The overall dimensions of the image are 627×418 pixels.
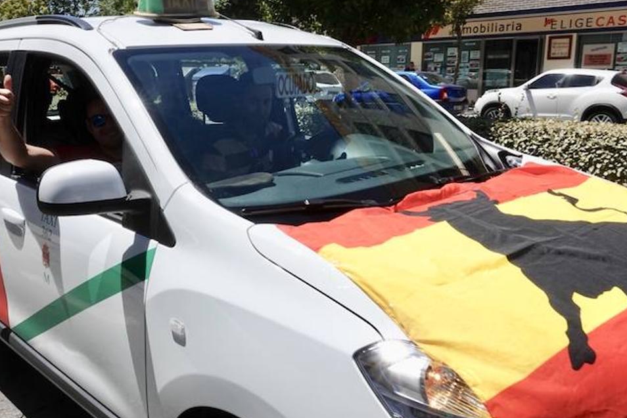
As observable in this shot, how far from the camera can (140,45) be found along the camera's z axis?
2.54 m

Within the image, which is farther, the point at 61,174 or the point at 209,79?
the point at 209,79

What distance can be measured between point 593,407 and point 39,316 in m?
2.15

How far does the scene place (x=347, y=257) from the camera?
5.83ft

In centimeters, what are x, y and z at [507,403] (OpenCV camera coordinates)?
(42, 43, 149)

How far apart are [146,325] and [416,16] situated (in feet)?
27.0

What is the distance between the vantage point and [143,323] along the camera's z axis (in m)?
2.08

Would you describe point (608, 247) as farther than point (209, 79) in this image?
No

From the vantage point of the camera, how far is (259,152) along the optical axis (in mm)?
2481

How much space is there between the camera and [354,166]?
2558 millimetres

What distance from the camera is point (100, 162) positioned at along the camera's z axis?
2148 mm

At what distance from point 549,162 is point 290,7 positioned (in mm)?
7208

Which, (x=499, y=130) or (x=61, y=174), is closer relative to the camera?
(x=61, y=174)

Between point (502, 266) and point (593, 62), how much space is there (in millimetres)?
24373

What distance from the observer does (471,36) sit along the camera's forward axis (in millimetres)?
26862

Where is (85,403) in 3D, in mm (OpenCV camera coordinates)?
(-887, 756, 2513)

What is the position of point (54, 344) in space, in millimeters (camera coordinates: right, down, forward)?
(-1065, 560, 2657)

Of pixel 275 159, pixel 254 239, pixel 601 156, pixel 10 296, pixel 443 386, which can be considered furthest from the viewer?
pixel 601 156

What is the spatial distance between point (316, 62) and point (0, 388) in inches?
99.9

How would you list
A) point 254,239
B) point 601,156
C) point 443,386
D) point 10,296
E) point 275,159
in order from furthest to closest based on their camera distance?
point 601,156 → point 10,296 → point 275,159 → point 254,239 → point 443,386

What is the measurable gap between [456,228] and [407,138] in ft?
2.99

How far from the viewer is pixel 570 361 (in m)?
1.59

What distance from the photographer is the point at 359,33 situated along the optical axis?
31.9ft
